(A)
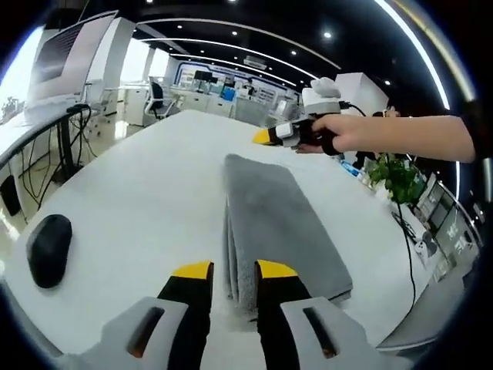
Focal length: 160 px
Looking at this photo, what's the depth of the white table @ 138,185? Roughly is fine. 9 inches or so.
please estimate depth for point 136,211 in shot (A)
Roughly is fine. 8 inches or so.
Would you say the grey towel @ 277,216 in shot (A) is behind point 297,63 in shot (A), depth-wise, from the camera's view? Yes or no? No
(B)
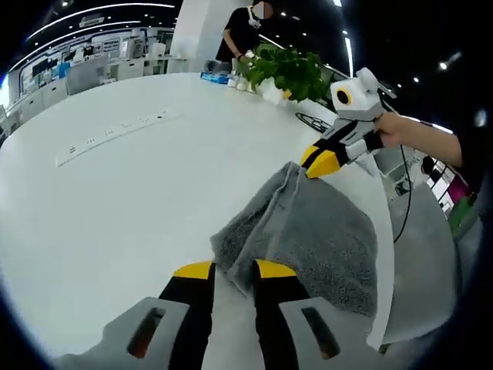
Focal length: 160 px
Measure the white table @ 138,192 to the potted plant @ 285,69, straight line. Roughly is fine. 25 inches
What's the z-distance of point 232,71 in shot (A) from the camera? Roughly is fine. I'd estimate 212 inches.
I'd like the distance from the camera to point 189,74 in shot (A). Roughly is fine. Approximately 211 inches.
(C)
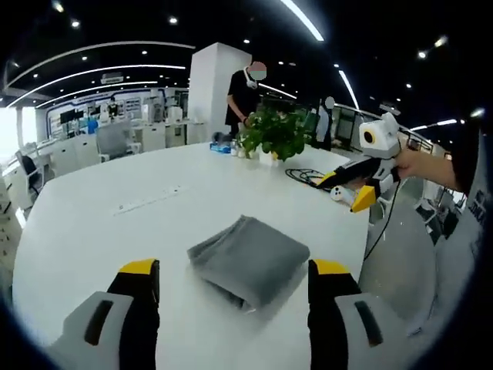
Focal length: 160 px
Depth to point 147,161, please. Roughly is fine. Approximately 30 inches.
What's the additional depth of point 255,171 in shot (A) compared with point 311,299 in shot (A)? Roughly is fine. My estimate is 13 inches.
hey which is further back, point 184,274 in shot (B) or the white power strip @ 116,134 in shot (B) The white power strip @ 116,134 in shot (B) is farther.
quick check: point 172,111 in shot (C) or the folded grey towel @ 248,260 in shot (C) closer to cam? Looks like the folded grey towel @ 248,260 in shot (C).
